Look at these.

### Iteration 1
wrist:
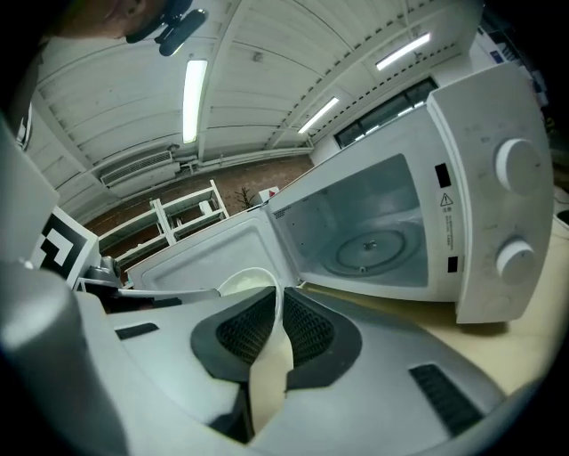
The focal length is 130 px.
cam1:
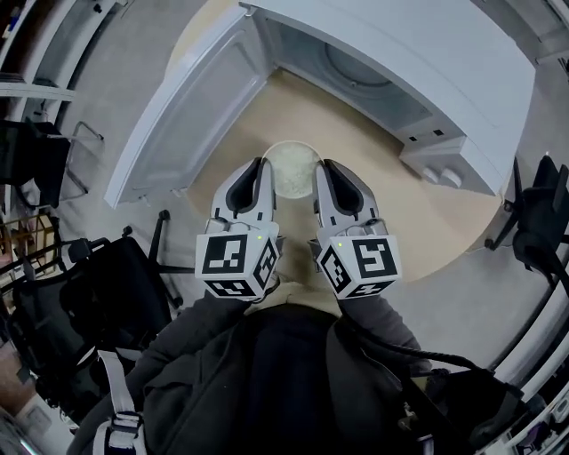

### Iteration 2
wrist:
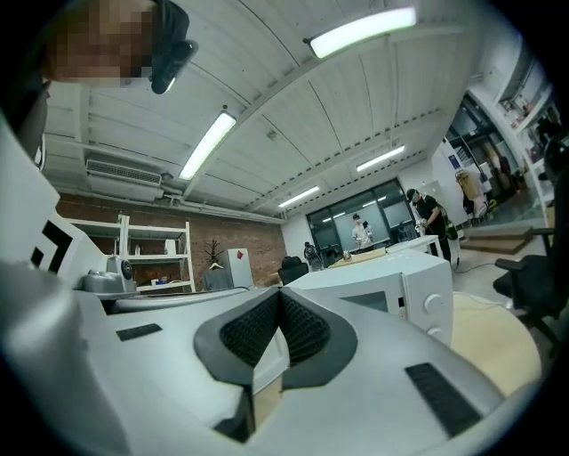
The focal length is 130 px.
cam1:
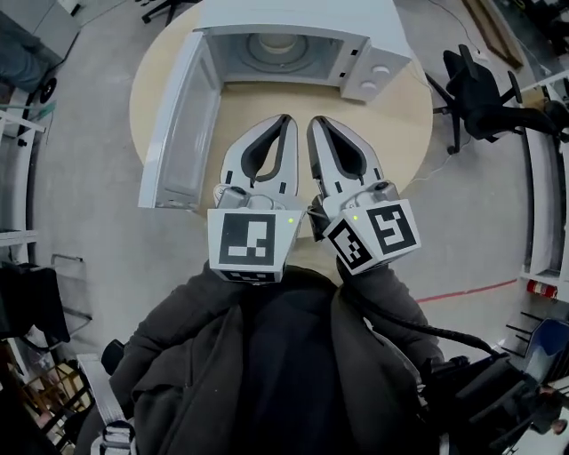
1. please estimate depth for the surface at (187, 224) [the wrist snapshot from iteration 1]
1.89 m
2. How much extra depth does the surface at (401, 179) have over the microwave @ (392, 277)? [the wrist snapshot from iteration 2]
3.09 m
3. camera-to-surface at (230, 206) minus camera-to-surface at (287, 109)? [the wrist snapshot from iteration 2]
2.36 m
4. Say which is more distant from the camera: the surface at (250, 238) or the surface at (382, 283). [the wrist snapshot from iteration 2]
the surface at (250, 238)
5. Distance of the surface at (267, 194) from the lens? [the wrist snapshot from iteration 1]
2.77 m
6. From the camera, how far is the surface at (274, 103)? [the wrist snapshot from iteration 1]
2.06 m
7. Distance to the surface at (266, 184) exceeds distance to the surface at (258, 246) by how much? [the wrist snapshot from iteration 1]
3.21 m
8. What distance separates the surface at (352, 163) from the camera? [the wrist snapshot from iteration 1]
0.15 m
